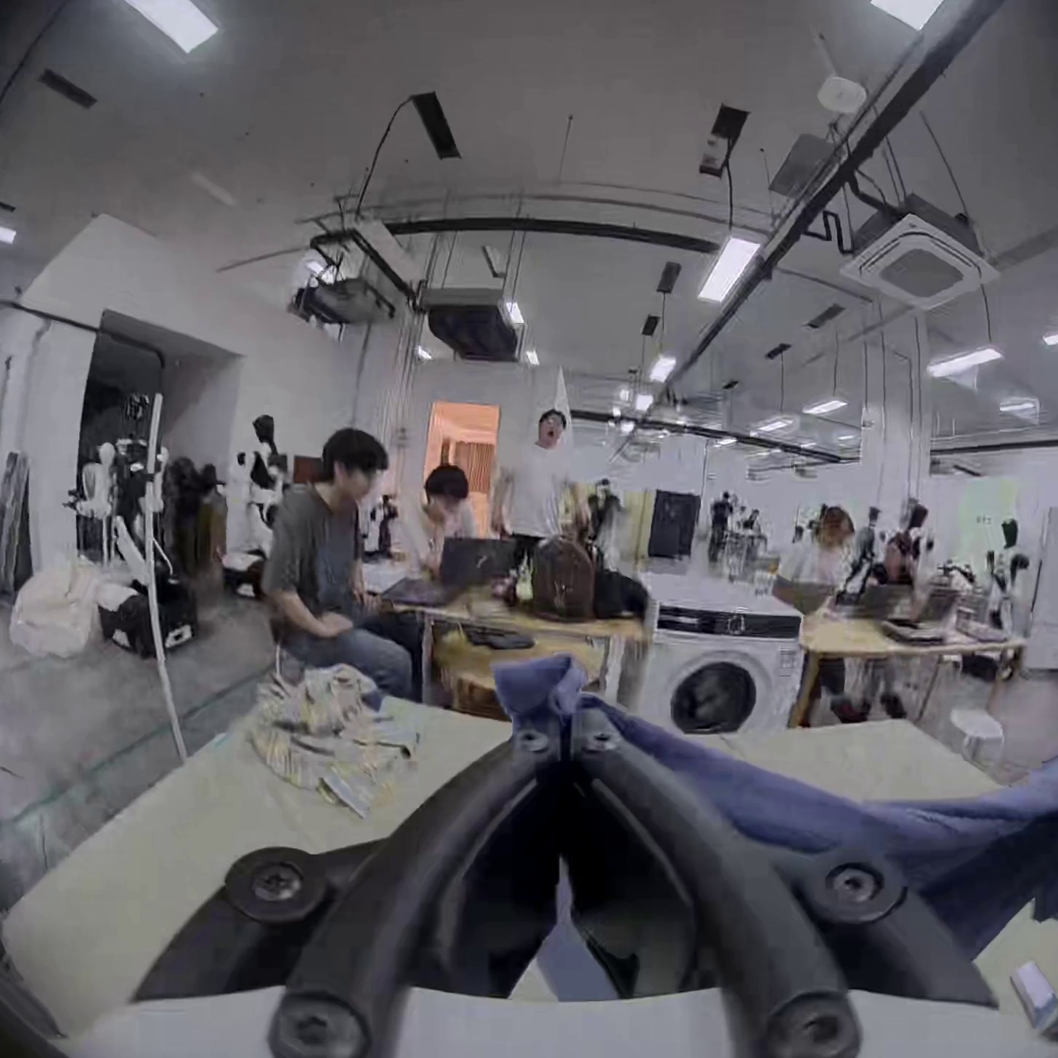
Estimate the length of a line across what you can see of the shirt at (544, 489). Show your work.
Physical size: about 39.4 cm
Edge pixels: (509, 488), (564, 491)
Size in the image = sqrt((564 - 509)^2 + (491 - 488)^2) = 55 px
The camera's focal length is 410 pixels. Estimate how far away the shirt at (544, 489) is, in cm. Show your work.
Depth = focal length * physical size / size in the image = 410 * 39.4 / 55 = 293.7 cm
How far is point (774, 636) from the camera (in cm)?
135.9
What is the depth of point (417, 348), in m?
5.92
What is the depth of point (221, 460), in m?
3.51
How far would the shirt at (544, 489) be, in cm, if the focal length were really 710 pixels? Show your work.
Depth = focal length * physical size / size in the image = 710 * 39.4 / 55 = 508.6 cm
